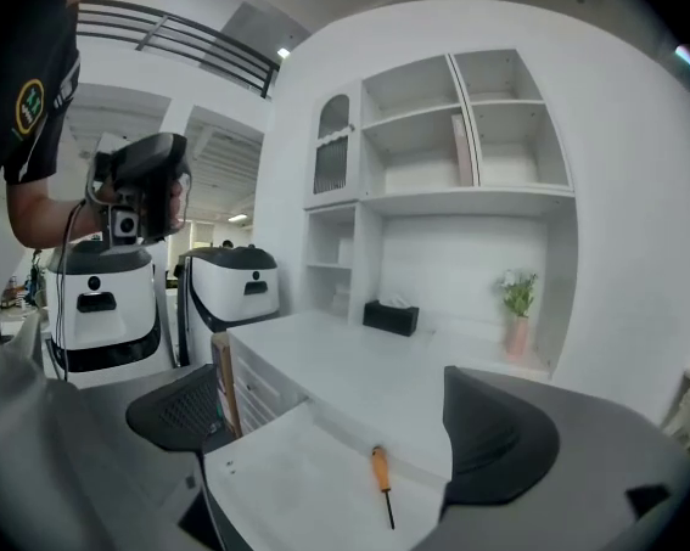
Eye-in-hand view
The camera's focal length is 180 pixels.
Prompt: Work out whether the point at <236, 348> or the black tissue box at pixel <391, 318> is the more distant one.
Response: the black tissue box at pixel <391, 318>

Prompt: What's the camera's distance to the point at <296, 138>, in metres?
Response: 1.244 m

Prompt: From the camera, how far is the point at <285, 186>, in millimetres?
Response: 1314 mm

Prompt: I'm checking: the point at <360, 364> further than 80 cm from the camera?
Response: no

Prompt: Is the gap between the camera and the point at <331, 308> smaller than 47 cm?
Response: no

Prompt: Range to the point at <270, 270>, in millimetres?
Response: 1106 mm

